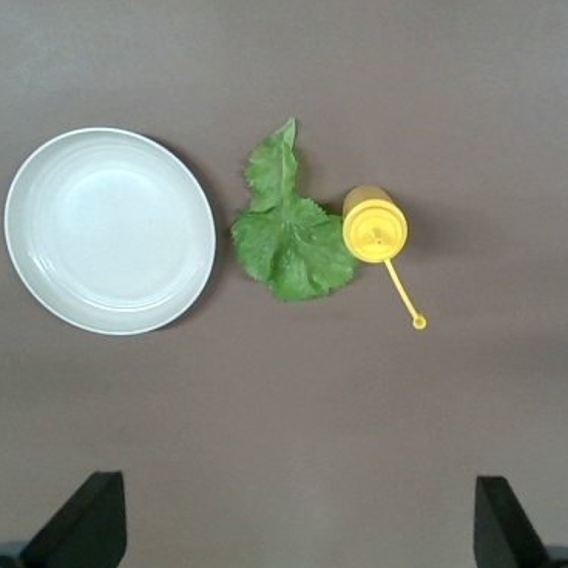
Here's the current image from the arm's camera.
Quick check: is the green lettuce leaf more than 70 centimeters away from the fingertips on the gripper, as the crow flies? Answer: nope
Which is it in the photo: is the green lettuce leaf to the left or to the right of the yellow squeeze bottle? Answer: left
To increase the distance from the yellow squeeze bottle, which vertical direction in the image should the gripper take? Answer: down
